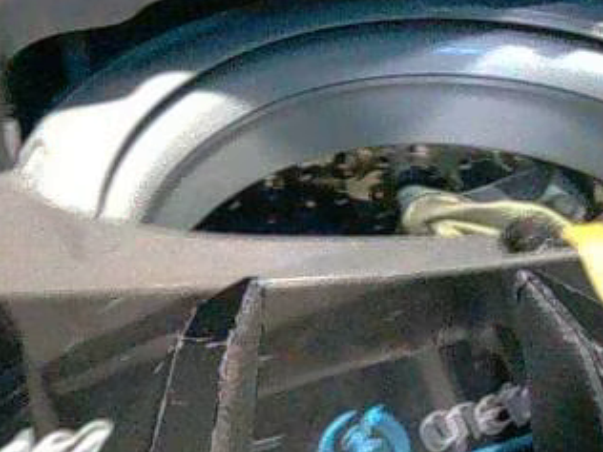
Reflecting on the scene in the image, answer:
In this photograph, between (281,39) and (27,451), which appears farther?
(281,39)

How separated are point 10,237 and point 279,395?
0.196 feet

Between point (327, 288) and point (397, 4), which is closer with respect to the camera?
point (327, 288)

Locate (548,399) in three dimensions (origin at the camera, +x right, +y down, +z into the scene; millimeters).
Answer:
(30, 21, 94)

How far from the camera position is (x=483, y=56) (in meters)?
0.478

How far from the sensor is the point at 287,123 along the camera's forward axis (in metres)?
0.448

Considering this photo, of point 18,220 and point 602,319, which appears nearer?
point 602,319

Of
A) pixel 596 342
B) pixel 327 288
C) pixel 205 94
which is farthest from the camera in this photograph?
pixel 205 94

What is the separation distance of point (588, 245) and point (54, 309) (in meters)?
0.085

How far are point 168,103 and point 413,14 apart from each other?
0.161m

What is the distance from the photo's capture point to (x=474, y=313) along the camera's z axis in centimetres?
11.7

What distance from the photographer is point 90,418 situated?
10.6 centimetres

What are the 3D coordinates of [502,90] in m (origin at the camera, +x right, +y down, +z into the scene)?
(0.128, -0.086, 0.493)

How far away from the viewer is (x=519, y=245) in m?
0.127

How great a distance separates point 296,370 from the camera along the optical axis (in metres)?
0.110

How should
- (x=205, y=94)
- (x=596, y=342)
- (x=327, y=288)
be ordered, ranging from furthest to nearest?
1. (x=205, y=94)
2. (x=327, y=288)
3. (x=596, y=342)

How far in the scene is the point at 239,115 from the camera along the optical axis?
421mm

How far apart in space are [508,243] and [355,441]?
0.044 m

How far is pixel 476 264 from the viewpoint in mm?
121

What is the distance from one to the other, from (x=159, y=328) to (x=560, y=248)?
64mm

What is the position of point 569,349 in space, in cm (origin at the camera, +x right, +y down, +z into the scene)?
(3.1, 1.4, 9.0)

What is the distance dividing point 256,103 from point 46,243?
301mm

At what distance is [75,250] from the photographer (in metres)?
0.134
